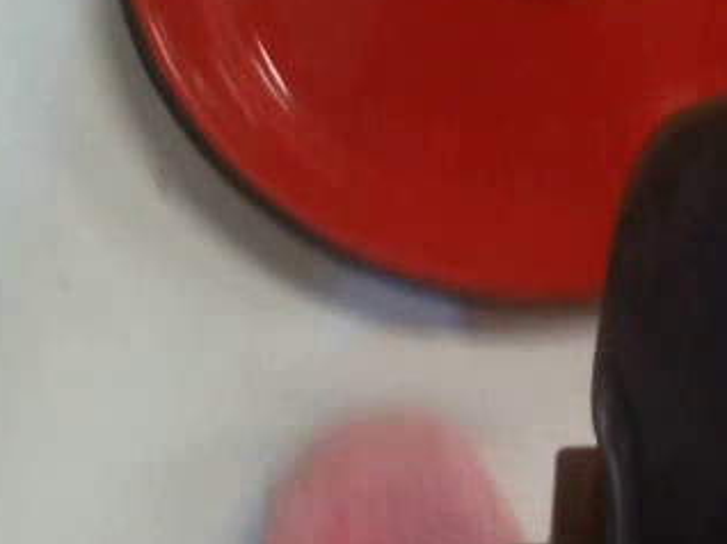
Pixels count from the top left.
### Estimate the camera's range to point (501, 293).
36.9 cm

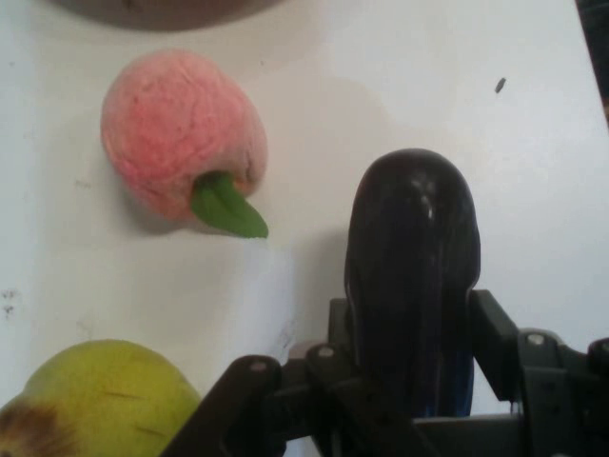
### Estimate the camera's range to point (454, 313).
17.0 cm

